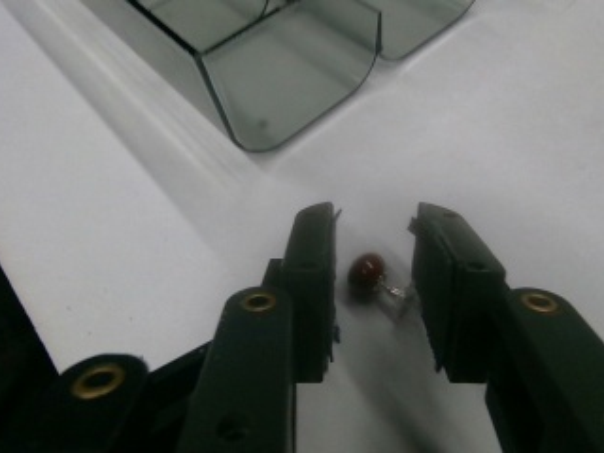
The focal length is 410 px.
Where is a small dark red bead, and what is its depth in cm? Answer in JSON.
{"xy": [367, 270], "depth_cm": 11.1}
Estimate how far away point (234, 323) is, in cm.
6.4
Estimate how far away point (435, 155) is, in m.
0.132
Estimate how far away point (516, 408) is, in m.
0.061
